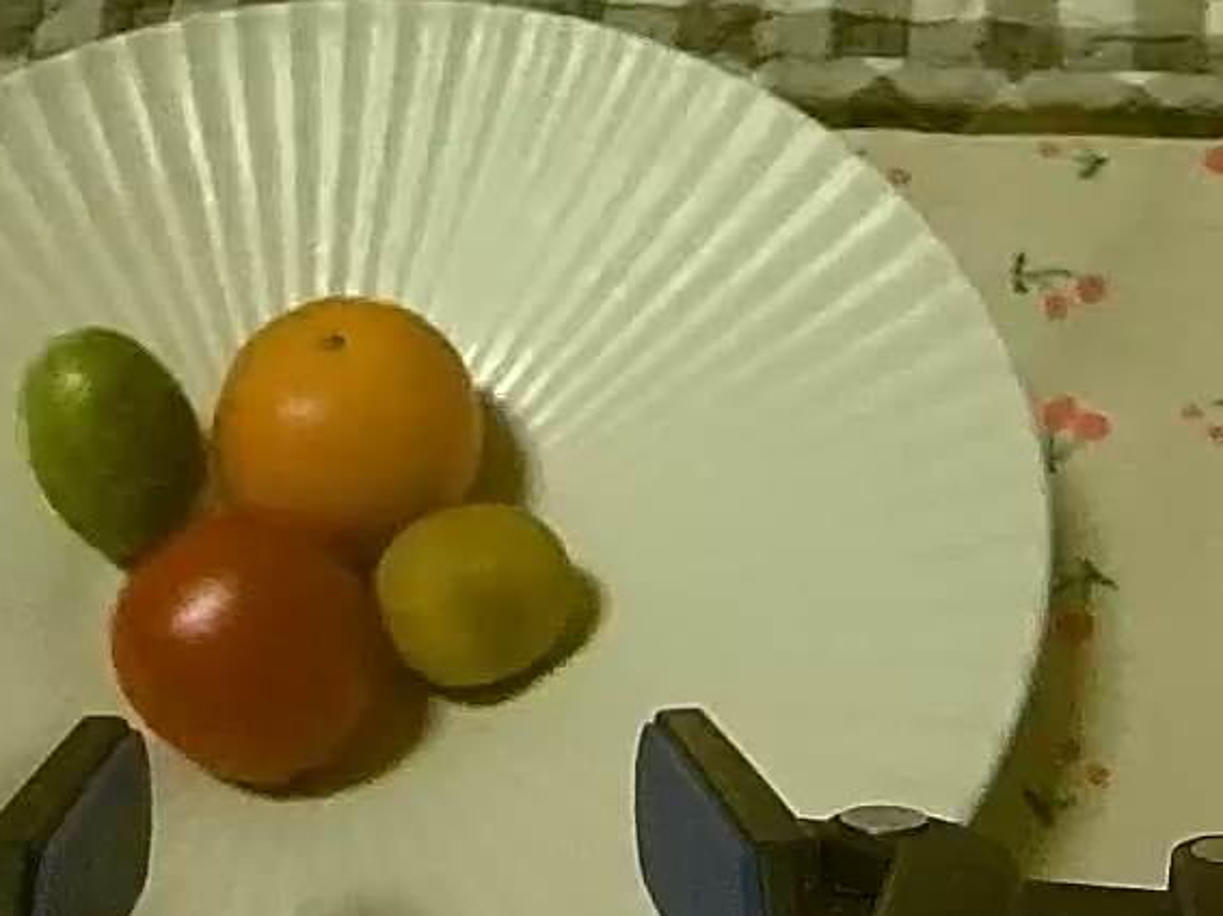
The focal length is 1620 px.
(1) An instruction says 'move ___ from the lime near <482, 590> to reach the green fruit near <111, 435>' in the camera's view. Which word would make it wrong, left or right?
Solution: right
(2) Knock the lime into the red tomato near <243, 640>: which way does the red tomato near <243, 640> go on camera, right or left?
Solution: left
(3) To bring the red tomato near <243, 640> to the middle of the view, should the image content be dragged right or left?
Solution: right
